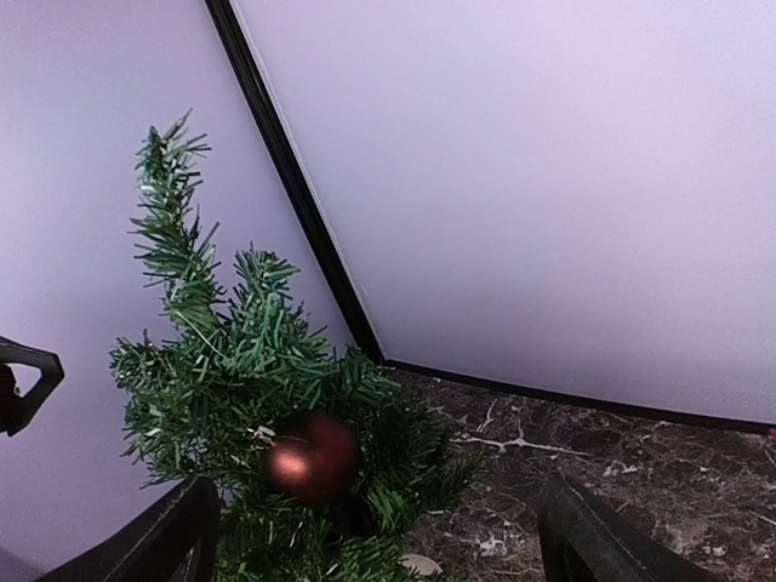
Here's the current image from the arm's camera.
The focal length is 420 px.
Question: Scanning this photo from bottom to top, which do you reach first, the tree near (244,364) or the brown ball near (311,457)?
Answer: The brown ball.

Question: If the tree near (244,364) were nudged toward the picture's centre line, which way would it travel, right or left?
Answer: Right.

